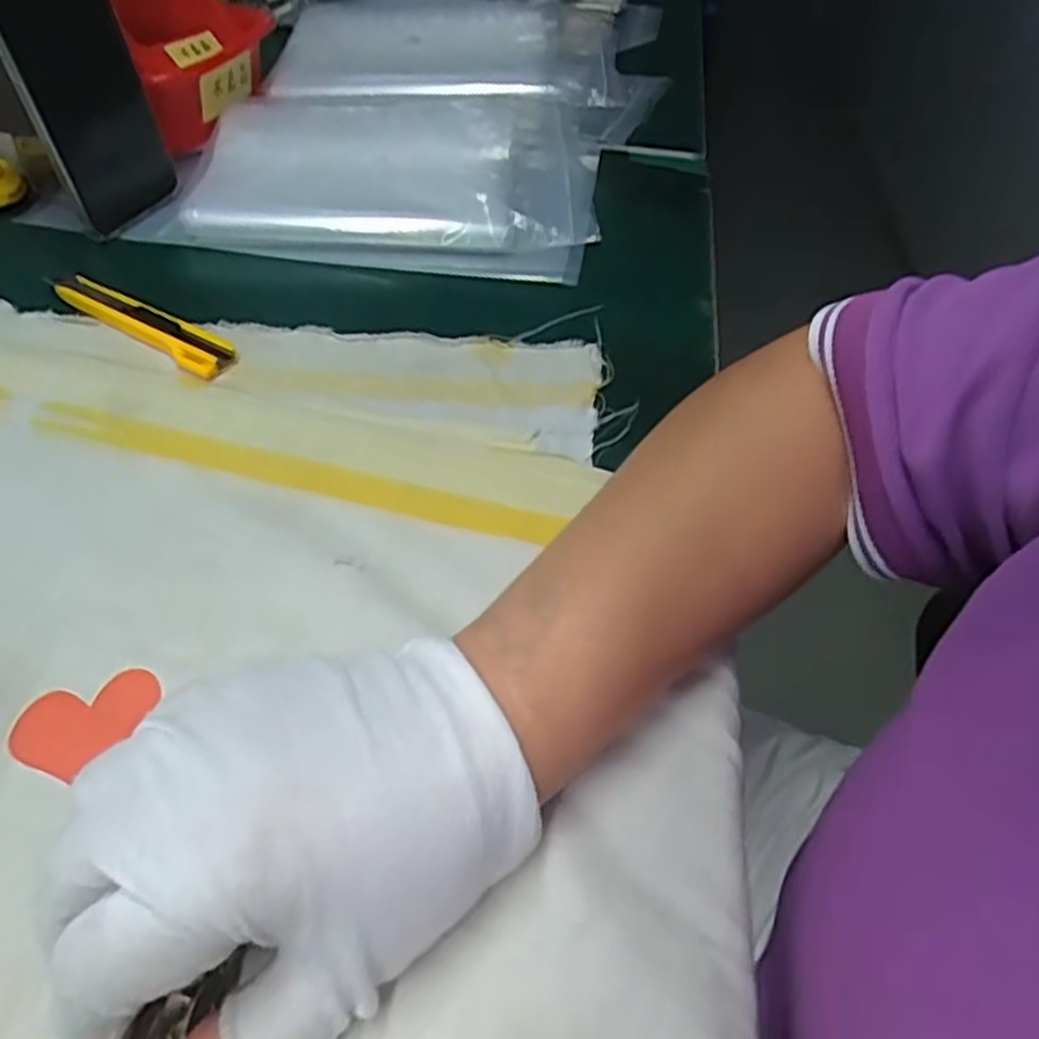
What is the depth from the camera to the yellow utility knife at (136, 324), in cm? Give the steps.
Edge pixels: (57, 281), (229, 367)
Physical size parallel to the image plane ≈ 9.7 cm
Apparent size = √((229 − 57)² + (367 − 281)²) = 192 px
Focal length ≈ 810 px
Depth = focal length × physical size / apparent size = 810 × 9.7 / 192 = 40.9 cm
